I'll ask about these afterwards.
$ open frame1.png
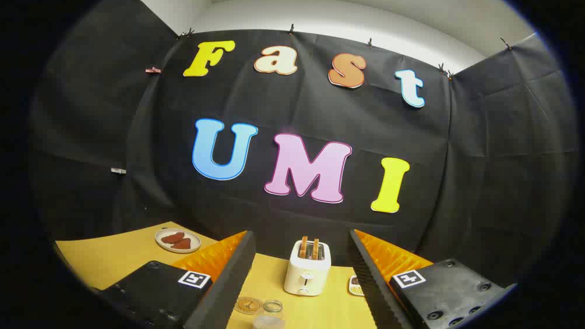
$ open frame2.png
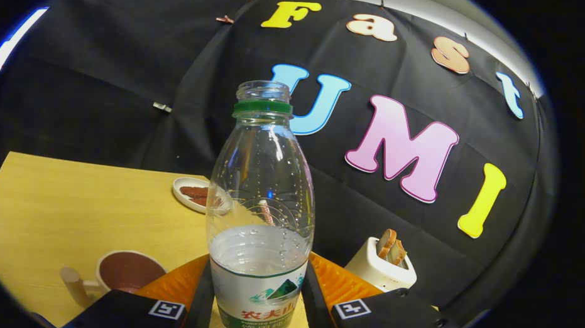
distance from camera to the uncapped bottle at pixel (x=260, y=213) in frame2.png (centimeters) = 9
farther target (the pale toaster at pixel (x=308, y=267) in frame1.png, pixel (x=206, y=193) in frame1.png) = pixel (x=206, y=193) in frame1.png
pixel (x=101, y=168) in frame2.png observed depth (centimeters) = 45
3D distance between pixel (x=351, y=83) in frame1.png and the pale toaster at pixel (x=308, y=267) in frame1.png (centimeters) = 92
